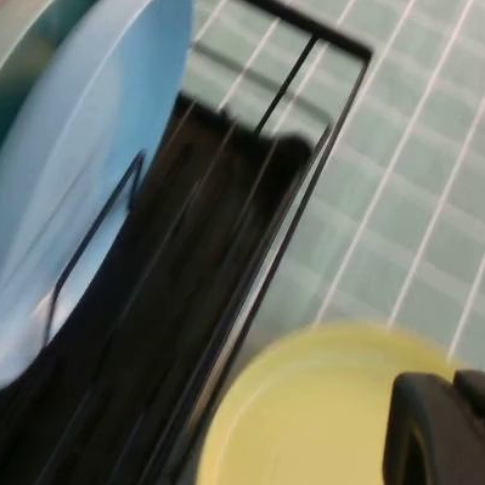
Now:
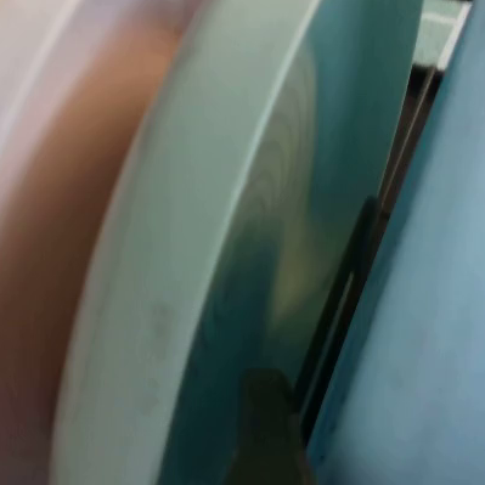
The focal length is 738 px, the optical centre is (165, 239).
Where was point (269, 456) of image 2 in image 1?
on the gripper
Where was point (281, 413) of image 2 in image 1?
on the gripper
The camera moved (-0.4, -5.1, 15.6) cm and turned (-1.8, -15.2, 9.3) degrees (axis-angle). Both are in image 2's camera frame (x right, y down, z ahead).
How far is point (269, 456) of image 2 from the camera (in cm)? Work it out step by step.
In image 1: it moves with the camera, so can't triangulate
Depth ≈ 8.7 cm
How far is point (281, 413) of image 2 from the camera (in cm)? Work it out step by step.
In image 1: it moves with the camera, so can't triangulate
Depth ≈ 9.7 cm
